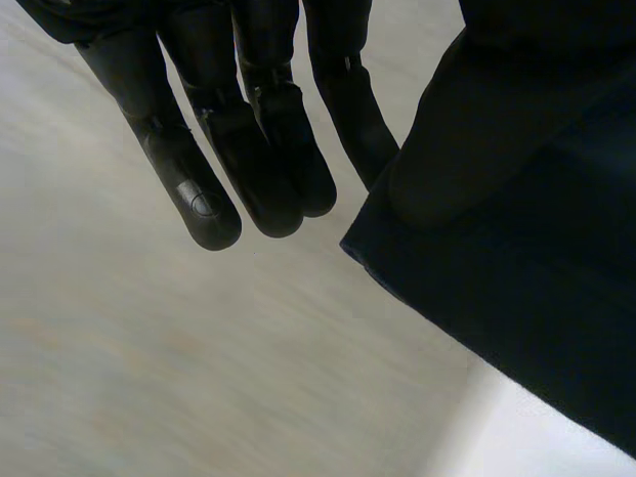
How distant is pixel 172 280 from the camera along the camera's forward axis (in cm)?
58.5

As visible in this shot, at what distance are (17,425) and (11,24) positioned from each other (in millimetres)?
590

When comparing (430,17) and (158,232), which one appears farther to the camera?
(430,17)

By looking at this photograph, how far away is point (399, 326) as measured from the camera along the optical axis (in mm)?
615

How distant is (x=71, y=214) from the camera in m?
0.58

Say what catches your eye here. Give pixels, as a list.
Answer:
- garment [544,247]

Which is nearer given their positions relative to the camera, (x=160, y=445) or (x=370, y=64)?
(x=160, y=445)

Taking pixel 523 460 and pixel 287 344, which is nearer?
pixel 523 460

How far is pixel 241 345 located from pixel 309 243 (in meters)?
0.18

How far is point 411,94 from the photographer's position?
27.41 inches

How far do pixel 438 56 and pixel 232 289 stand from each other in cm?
54.4

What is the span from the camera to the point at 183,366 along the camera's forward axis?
56.5 cm

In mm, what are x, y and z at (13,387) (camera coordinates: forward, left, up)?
(534, 406, -199)

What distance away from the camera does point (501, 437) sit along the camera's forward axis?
1.544 ft

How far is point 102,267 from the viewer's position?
1.890 ft

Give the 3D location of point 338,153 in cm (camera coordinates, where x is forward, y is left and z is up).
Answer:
(65.8, -3.3, 14.0)

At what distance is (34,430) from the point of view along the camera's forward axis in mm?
528

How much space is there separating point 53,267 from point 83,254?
0.04 m
